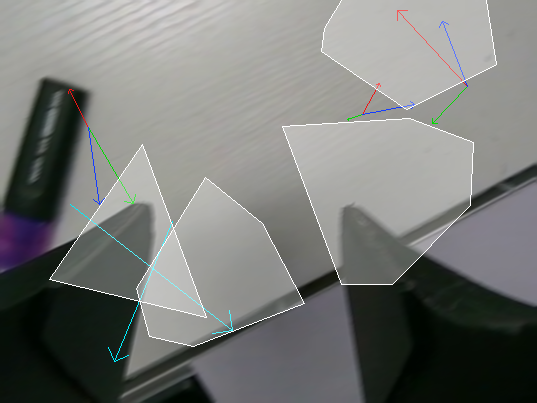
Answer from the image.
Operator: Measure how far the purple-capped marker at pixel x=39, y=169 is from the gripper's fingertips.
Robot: 148 mm
